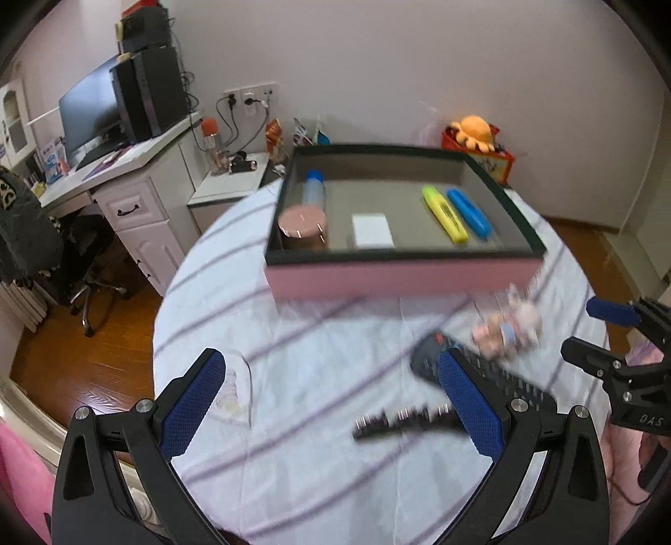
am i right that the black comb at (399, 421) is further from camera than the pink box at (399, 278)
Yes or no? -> no
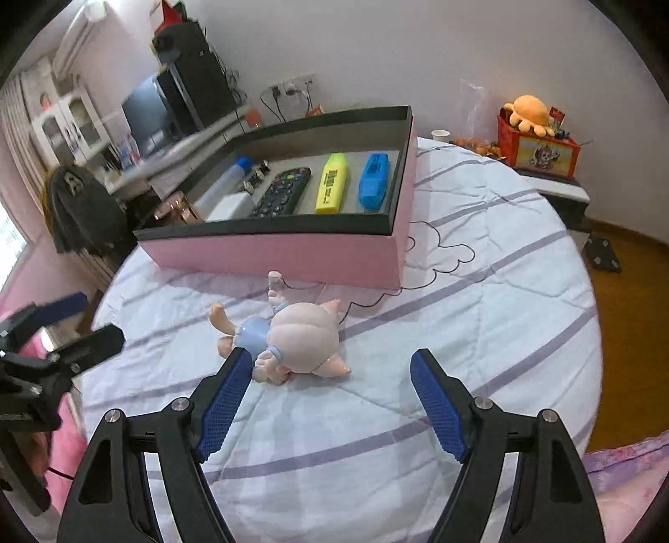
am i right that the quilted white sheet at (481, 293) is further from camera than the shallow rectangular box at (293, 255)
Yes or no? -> no
